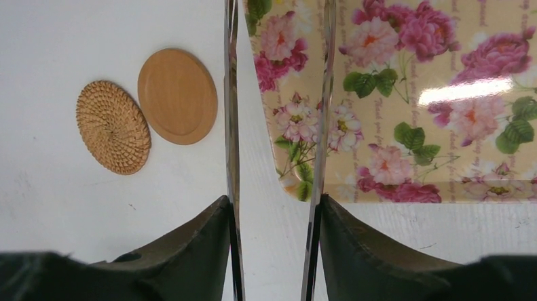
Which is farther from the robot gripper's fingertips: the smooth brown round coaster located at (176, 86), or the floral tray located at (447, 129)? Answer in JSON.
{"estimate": "smooth brown round coaster"}

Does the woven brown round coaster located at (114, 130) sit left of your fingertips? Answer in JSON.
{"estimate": true}

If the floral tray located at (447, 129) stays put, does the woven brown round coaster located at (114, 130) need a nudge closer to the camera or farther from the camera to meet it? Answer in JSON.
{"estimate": "closer"}

